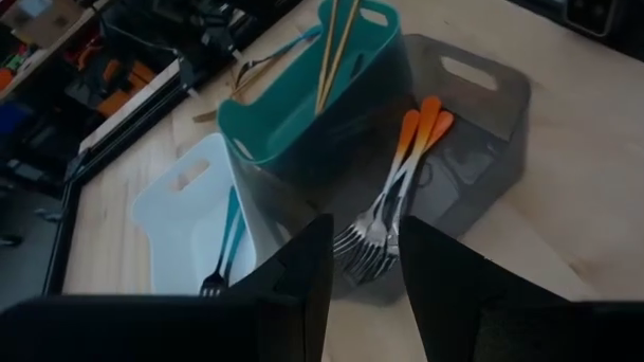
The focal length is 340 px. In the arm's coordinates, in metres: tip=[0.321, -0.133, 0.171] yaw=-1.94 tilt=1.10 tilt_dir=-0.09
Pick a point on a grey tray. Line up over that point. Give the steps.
Grey tray: at (486, 120)
Where the gripper would land: (479, 343)
Gap right in the image ≈ 0.052 m
Gap up in the image ≈ 0.165 m
Image right, in the arm's axes = (cos(yaw), sin(yaw)) = (cos(-1.94), sin(-1.94)) = (-0.361, -0.933)
Image up, in the arm's axes = (-sin(yaw), cos(yaw)) = (0.933, -0.361)
Move = gap right · image right + gap up · image up = 0.052 · (-0.361, -0.933) + 0.165 · (0.933, -0.361) = (0.135, -0.108) m
Target = tip + move = (0.321, -0.133) + (0.135, -0.108) = (0.456, -0.241) m
Length of the move = √(0.135² + (-0.108)²) = 0.173 m
Lined up before the move (within 0.02 m)? 0.173 ≥ 0.02, so no
